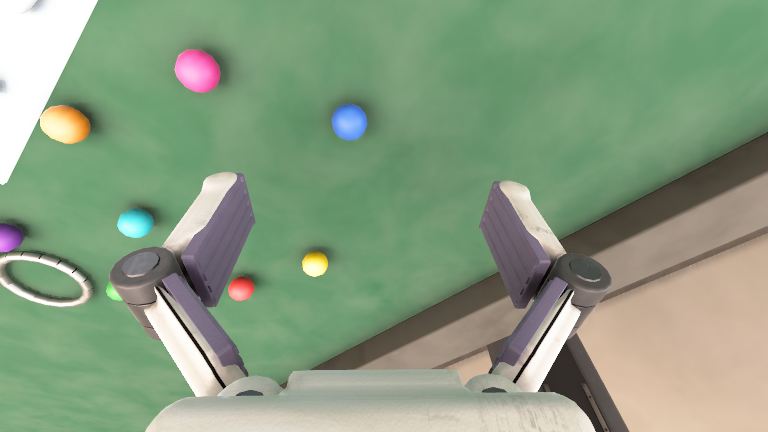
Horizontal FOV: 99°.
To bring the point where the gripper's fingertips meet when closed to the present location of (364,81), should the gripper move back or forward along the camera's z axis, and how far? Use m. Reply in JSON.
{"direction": "forward", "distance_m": 0.026}

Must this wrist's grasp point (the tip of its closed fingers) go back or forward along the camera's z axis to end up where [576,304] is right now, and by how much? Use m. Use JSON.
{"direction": "back", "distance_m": 0.042}

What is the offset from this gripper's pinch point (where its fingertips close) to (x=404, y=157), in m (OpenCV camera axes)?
(0.017, -0.027, 0.054)

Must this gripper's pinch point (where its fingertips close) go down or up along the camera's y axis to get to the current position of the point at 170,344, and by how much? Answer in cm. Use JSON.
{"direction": "down", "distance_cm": 3.7}

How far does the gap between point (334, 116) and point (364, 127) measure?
0.051ft

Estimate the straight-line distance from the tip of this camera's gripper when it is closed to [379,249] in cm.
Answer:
10.6

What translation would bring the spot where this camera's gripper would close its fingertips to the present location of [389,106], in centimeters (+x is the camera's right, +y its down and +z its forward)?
(0.8, -5.0, 3.5)

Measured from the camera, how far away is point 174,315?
77mm

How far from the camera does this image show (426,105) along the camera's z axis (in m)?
0.171

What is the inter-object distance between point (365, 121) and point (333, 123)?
0.016m

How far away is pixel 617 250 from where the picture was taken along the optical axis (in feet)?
0.694

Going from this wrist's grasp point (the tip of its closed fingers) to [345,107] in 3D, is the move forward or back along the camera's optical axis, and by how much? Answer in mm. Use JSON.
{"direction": "forward", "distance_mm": 23}

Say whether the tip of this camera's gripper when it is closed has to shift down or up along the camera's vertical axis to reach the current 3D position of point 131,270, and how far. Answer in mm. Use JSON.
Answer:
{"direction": "down", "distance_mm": 20}

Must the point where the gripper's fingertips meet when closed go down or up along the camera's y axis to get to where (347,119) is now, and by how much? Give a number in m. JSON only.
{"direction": "up", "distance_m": 0.040}

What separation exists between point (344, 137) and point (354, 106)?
16 mm

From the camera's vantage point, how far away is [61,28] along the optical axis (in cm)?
14.1

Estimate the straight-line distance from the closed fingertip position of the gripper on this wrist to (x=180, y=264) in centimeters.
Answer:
7.0

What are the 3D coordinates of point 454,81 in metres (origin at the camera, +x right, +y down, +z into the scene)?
(0.035, -0.067, 0.164)

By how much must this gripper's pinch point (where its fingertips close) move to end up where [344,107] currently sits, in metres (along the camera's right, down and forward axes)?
(-0.014, -0.046, 0.023)

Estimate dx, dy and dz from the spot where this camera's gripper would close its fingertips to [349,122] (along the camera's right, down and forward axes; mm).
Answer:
(-11, -38, 21)
